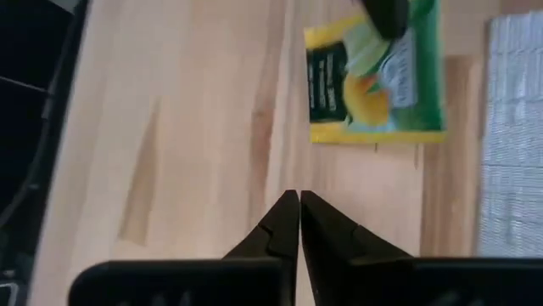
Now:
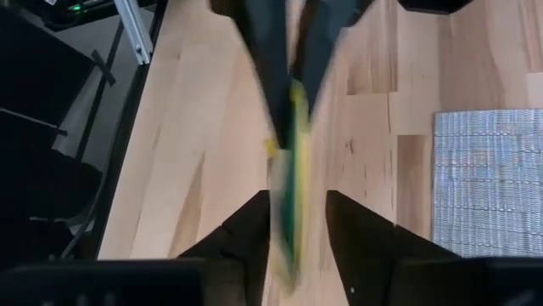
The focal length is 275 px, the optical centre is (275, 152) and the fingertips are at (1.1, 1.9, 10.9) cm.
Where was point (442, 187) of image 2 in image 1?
[499, 135]
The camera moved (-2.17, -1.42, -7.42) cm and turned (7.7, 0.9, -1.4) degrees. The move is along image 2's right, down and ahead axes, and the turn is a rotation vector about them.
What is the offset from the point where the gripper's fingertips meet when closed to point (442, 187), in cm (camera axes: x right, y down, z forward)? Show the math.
In image 1: (499, 135)
Lens distortion: small
With the camera's turn undone = (499, 135) rotated by (-7.7, -0.9, 1.4) degrees = (492, 177)
Shift in x = 492 − 442 = 50 px
Pixels from centre = 492 − 275 = 217 px
Depth = (focal length × move right − pixels from centre × move ahead) / shift = (275 × (-2.17) − 217 × (-7.42)) / 50 = (-596.75 − (-1610.14)) / 50 = 1013.39 / 50 = 20.3 cm
Right of the camera = (x − centre x) × depth / focal length = (442 − 275) × 20.3 / 275 = 12.3 cm
Down from the camera = (y − centre y) × depth / focal length = (187 − 152) × 20.3 / 275 = 2.6 cm
From the fingertips = (right, down, depth) − fingertips = (12.3, 2.6, 20.3) − (1.1, 1.9, 10.9) = (11.2, 0.7, 9.4) cm
Between the fingers? no
